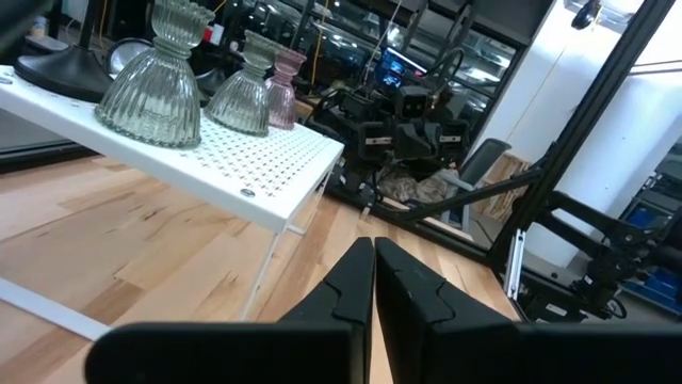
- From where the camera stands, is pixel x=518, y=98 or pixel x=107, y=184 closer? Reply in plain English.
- In the comparison between pixel x=518, y=98 and pixel x=107, y=184, the closer to the camera is pixel x=107, y=184.
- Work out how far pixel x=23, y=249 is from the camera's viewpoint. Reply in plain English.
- Pixel x=23, y=249 appears at a camera distance of 0.321 m.
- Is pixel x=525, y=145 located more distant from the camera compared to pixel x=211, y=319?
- yes
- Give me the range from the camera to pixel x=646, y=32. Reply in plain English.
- Judging by eye, pixel x=646, y=32 is 0.562 m from the camera.
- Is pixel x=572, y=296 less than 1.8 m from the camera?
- yes
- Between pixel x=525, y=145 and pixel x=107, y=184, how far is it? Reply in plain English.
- The distance of pixel x=107, y=184 from pixel x=525, y=145 is about 3.697 m.
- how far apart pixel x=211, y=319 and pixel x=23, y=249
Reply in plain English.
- The vector from pixel x=211, y=319 to pixel x=23, y=249 has a length of 0.187 m.
